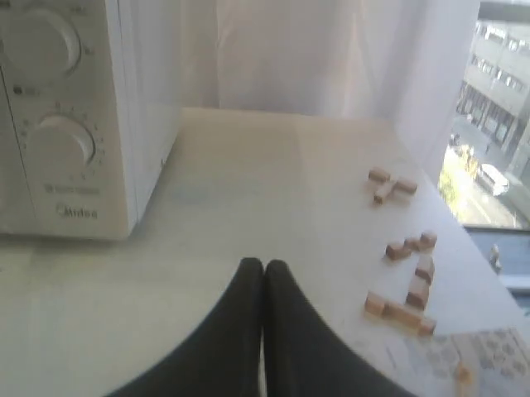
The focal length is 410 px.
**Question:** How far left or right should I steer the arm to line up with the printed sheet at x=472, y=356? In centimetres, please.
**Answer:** 16.2cm to the right

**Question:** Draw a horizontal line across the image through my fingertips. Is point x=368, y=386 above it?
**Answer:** Nope

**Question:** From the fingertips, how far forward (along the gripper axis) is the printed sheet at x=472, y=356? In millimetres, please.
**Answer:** 146mm

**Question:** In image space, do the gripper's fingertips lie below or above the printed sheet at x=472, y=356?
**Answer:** Above

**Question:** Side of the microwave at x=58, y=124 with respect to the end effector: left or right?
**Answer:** Left

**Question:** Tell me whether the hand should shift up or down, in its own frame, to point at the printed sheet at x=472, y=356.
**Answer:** Down

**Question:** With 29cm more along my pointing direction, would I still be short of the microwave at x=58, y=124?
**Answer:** Nope

